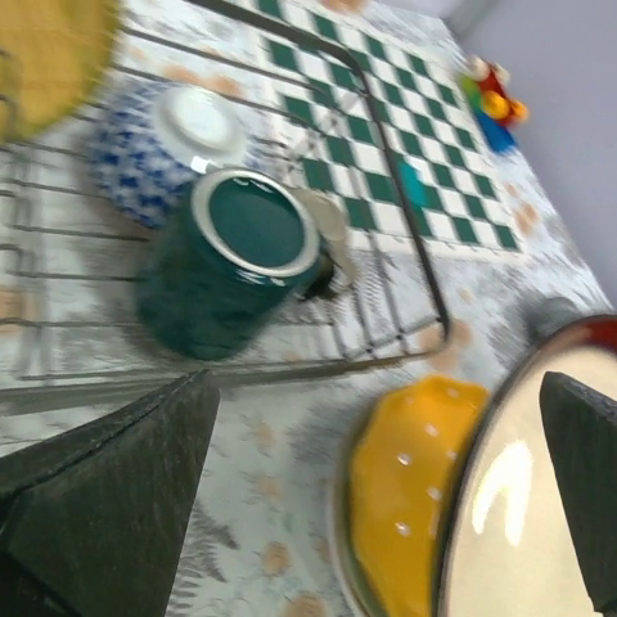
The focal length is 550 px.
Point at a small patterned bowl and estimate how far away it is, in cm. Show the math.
Position in the image: (170, 135)
Endpoints: (100, 189), (221, 96)
Apparent span = √((221 − 100)² + (189 − 96)²) = 153 px
True span ≈ 9.8 cm
Depth = focal length × true span / apparent span = 550 × 9.8 / 153 = 35.2 cm
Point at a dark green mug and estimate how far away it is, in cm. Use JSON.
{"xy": [238, 260], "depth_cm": 27.8}
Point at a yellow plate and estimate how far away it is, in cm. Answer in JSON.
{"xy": [53, 32], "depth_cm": 29.5}
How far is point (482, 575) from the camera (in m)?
0.209
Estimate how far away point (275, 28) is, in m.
0.563
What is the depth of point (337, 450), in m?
0.398
